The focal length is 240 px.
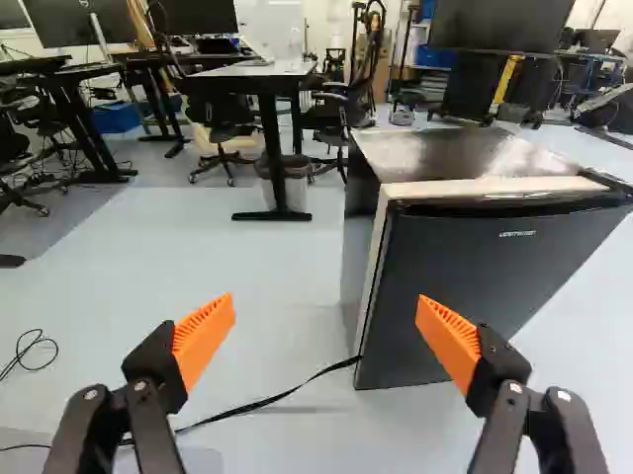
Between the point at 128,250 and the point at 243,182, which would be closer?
the point at 128,250

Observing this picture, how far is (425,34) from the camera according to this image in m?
3.643

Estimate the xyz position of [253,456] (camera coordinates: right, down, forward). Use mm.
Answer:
(-231, 664, 737)

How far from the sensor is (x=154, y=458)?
0.076m

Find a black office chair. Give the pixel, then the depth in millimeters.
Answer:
[335, 114], 1682 millimeters

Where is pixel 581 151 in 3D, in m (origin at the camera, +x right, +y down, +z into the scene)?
(3.193, -1.211, 2.852)

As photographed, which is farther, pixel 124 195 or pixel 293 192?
pixel 124 195

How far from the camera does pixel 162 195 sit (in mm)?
1999

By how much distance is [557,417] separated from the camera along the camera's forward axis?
3.54 inches

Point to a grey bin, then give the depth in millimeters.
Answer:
(299, 183), 1532 millimeters

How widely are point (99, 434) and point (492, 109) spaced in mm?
5012

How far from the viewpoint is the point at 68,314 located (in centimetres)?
111.5

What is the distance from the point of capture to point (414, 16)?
11.113ft

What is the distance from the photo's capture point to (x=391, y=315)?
22.23 inches

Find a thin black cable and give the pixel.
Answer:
(252, 406)

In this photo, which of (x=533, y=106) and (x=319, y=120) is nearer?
(x=319, y=120)

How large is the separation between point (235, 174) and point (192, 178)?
38.2cm

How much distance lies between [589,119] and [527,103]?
113.8 centimetres

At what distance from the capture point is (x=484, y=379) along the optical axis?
0.360 feet

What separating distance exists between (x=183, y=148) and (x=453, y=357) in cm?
353.5
